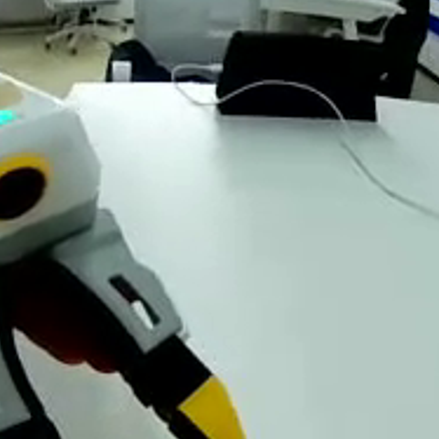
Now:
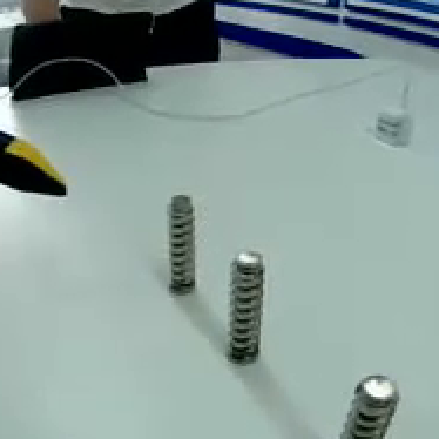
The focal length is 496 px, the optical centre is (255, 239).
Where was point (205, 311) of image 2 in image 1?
out of view
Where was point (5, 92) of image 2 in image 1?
[211, 100]
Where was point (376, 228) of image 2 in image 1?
out of view
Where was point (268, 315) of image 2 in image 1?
out of view
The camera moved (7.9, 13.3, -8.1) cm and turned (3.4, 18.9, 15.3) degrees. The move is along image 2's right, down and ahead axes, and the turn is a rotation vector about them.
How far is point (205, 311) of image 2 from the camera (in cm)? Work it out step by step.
Same point in image 1: out of view, so can't triangulate
Depth ≈ 27.9 cm
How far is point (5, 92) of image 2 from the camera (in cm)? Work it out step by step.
Same point in image 1: (211, 100)
Lens distortion: too large to triangulate
Depth ≈ 73.6 cm
